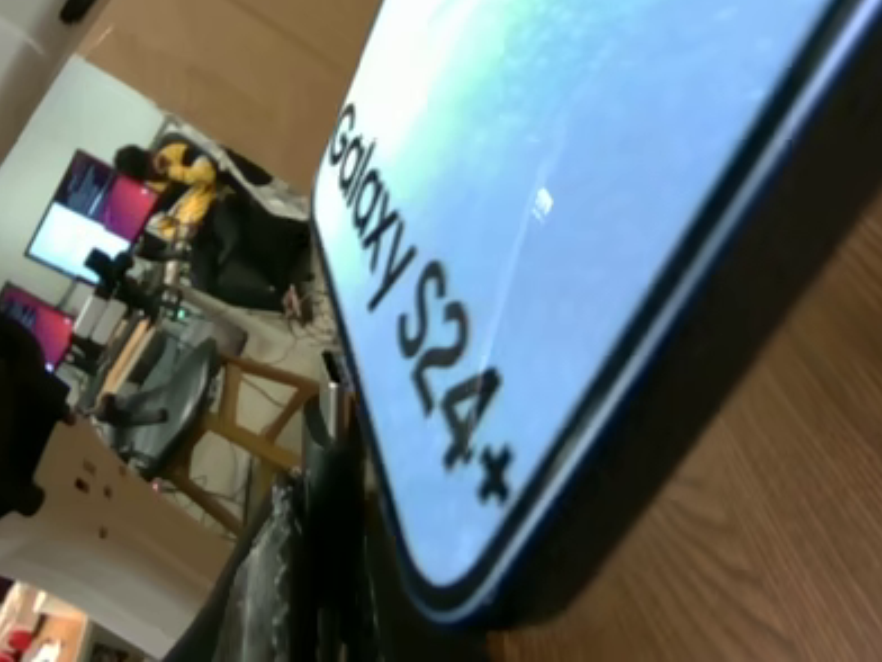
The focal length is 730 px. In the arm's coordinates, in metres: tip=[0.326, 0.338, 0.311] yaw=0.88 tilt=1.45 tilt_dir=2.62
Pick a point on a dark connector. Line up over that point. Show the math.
Dark connector: at (325, 541)
Where the gripper would land: below the image
Gap right in the image ≈ 0.008 m
Gap up in the image ≈ -0.010 m (measured in the arm's xy plane; from this camera angle, the point appears above the landing spot)
Image right, in the arm's axes = (cos(yaw), sin(yaw)) = (cos(0.88), sin(0.88)) = (0.637, 0.771)
Image up, in the arm's axes = (-sin(yaw), cos(yaw)) = (-0.771, 0.637)
Move = gap right × image right + gap up × image up = 0.008 × (0.637, 0.771) + (-0.010) × (-0.771, 0.637) = (0.013, 0.000) m
Goal = tip + move = (0.326, 0.338) + (0.013, 0.000) = (0.339, 0.338) m
Length of the move = √(0.013² + 0.000²) = 0.013 m
Lined up before moving (within 0.02 m)? 0.013 < 0.02, so yes
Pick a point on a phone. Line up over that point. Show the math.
Phone: at (586, 190)
Where the gripper would land: below the image
Gap right in the image ≈ 0.057 m
Gap up in the image ≈ -0.016 m (measured in the arm's xy plane; from this camera angle, the point appears above the landing spot)
Image right, in the arm's axes = (cos(yaw), sin(yaw)) = (cos(0.88), sin(0.88)) = (0.637, 0.771)
Image up, in the arm's axes = (-sin(yaw), cos(yaw)) = (-0.771, 0.637)
Move = gap right × image right + gap up × image up = 0.057 × (0.637, 0.771) + (-0.016) × (-0.771, 0.637) = (0.049, 0.034) m
Goal = tip + move = (0.326, 0.338) + (0.049, 0.034) = (0.375, 0.372) m
Length of the move = √(0.049² + 0.034²) = 0.060 m
Lined up before moving (within 0.02 m)? 0.060 ≥ 0.02, so no
